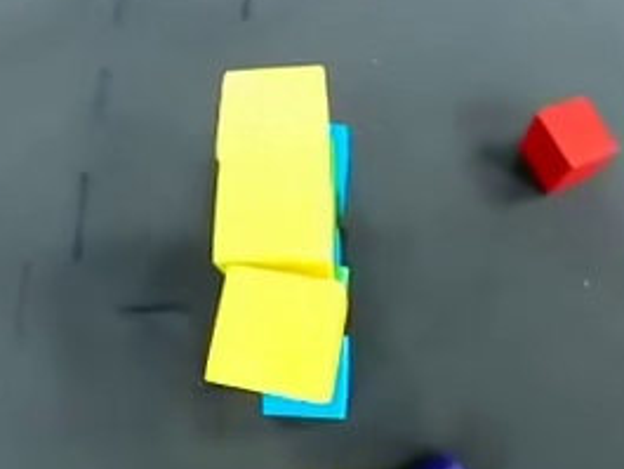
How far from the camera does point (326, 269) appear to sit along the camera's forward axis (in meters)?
0.126

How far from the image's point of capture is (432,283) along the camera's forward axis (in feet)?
0.685

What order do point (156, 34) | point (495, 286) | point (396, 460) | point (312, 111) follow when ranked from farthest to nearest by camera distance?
1. point (156, 34)
2. point (495, 286)
3. point (396, 460)
4. point (312, 111)

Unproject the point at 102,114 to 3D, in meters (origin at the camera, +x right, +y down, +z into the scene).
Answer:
(-0.116, -0.069, 0.254)

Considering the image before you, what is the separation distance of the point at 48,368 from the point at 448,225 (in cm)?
20.2

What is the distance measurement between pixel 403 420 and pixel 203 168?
0.486ft

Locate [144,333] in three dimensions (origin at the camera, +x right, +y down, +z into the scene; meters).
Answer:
(-0.076, 0.043, 0.213)

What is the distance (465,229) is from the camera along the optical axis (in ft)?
0.707

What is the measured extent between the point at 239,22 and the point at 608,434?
0.286 meters

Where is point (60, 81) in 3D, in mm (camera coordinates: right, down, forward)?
(-153, -98, 267)

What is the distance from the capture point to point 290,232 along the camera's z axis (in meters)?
0.127

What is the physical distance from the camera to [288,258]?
12.5 centimetres

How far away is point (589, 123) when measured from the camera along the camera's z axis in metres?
0.196

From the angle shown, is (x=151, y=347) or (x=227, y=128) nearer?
(x=227, y=128)

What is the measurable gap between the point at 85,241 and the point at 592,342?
0.246 meters

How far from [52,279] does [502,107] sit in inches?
9.55

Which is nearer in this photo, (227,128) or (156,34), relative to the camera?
(227,128)

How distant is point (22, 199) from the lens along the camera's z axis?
243mm

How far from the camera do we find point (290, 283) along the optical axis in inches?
4.81

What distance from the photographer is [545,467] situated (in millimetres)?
178

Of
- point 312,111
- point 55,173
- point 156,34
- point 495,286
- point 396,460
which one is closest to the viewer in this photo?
point 312,111

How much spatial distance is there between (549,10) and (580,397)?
0.221 m

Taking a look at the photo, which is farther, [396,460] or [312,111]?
[396,460]
